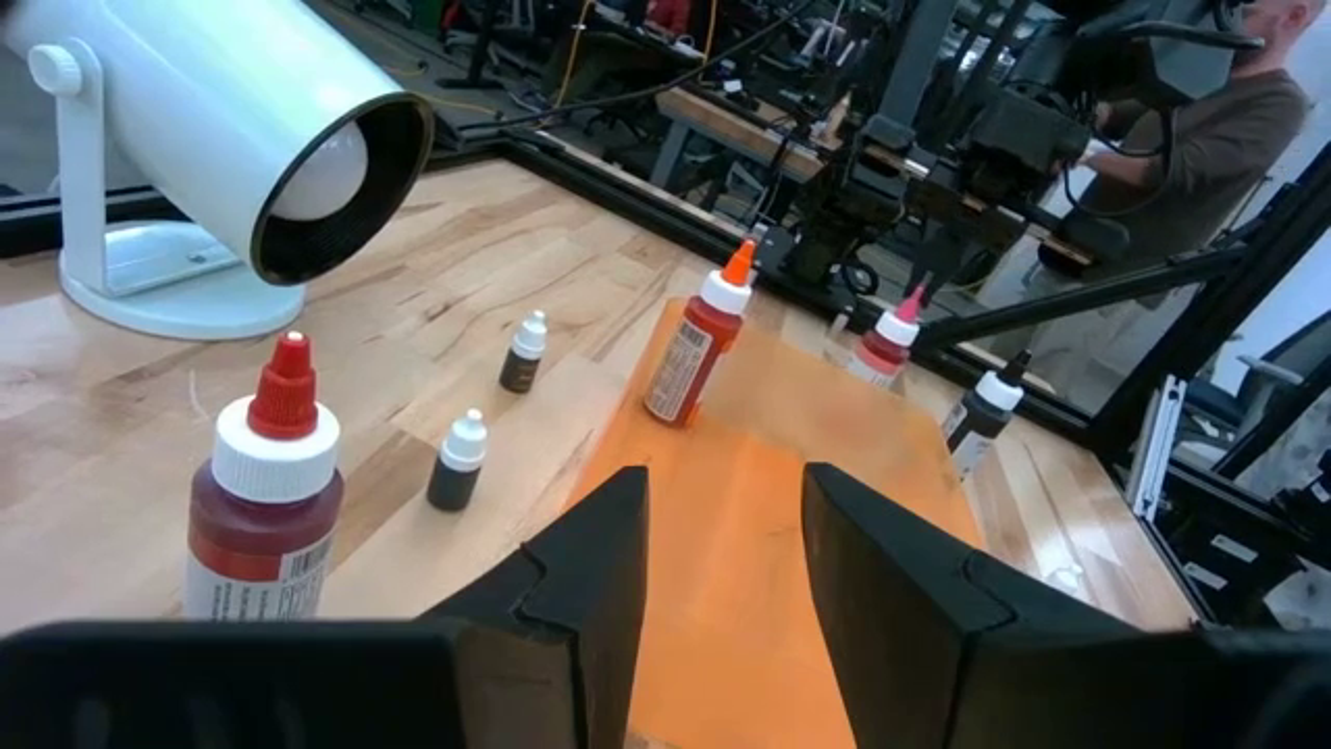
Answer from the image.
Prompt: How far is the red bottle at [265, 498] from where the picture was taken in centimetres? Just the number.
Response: 16.2

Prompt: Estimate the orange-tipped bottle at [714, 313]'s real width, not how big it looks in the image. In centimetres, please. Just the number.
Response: 3.1

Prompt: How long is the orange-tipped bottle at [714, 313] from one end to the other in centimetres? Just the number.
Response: 12.1

